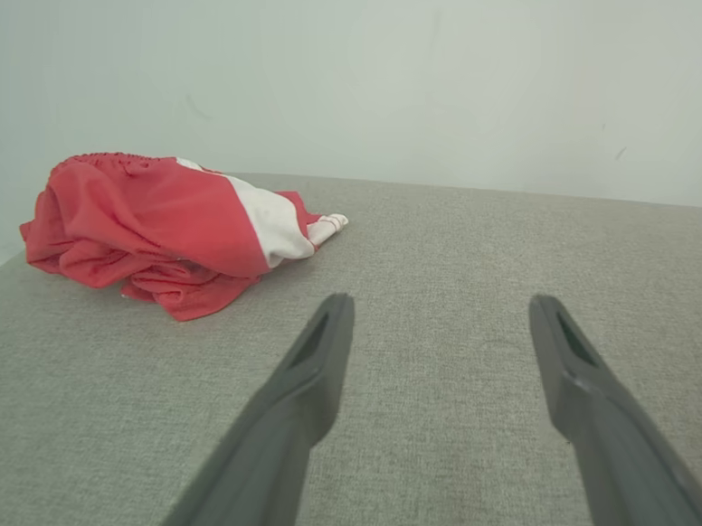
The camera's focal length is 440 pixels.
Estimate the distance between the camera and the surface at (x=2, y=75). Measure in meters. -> 0.686 meters
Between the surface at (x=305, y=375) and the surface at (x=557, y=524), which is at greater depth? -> The surface at (x=557, y=524)
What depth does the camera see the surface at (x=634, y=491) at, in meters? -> 0.058 meters
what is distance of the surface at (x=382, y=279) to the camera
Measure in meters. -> 0.290 meters
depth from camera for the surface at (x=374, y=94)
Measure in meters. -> 0.591 meters
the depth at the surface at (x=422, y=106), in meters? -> 0.585 meters
